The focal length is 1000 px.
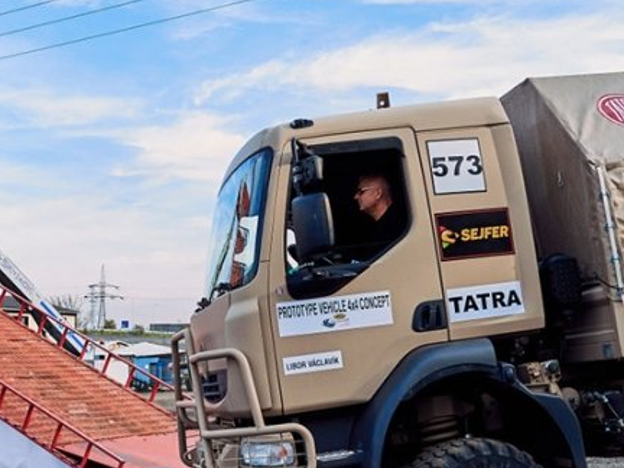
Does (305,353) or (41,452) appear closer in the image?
(305,353)

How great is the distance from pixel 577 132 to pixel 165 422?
11122 millimetres

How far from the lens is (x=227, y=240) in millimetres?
7133

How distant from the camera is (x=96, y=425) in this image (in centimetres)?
1555

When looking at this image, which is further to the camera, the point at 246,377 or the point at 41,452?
the point at 41,452

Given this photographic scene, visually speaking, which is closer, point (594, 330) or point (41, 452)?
point (594, 330)

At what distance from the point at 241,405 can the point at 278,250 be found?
1025 millimetres

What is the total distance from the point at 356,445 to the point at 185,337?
6.01 ft

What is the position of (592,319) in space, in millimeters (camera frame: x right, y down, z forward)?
(1970, 607, 7137)

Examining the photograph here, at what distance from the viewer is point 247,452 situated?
6.30 meters

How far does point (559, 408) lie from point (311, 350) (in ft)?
5.70

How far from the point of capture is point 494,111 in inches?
282

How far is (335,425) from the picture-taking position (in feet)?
21.4

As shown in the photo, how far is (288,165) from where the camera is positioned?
6.61 metres

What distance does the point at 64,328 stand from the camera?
19956 millimetres

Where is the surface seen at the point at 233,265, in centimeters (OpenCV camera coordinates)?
(-54, 21, 688)

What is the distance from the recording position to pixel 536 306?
22.8ft

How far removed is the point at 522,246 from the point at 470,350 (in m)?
0.88

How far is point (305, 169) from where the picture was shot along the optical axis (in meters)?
6.45

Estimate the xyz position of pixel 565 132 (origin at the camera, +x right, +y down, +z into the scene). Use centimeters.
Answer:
(180, -72, 729)

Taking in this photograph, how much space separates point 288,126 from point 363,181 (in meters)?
0.65
